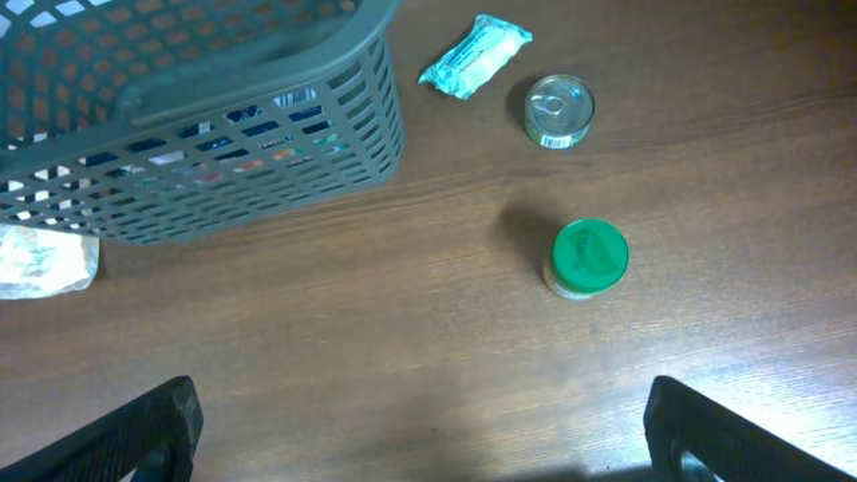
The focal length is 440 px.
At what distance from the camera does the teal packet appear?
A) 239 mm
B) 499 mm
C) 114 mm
B) 499 mm
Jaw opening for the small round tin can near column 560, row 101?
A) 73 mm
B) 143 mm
A) 73 mm
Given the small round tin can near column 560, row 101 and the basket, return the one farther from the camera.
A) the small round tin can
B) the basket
A) the small round tin can
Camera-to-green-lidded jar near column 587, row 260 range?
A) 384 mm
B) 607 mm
A) 384 mm
